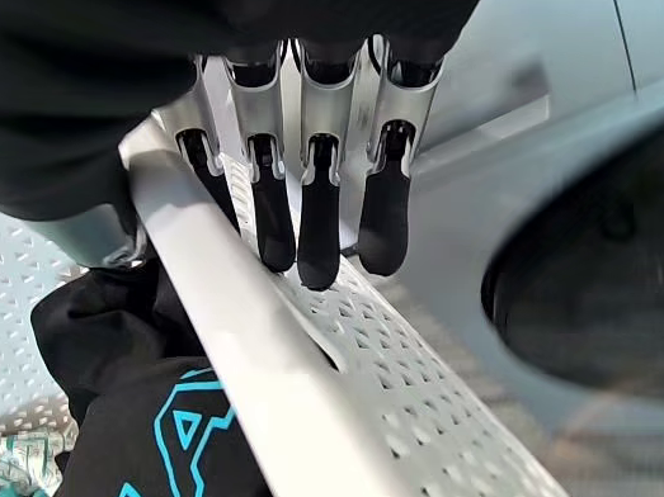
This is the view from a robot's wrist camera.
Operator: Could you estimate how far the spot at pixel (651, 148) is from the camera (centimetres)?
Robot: Roughly 25.7 cm from the viewpoint.
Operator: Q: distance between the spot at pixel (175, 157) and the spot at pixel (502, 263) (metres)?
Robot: Roughly 0.311 m.
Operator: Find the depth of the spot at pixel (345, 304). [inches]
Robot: Around 5.8 in.
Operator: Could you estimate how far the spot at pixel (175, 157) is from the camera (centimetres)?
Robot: Estimated at 10.0 cm.
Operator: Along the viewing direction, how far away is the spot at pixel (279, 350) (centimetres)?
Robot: Roughly 7.1 cm from the viewpoint.
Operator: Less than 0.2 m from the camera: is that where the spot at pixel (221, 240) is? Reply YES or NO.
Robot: YES.
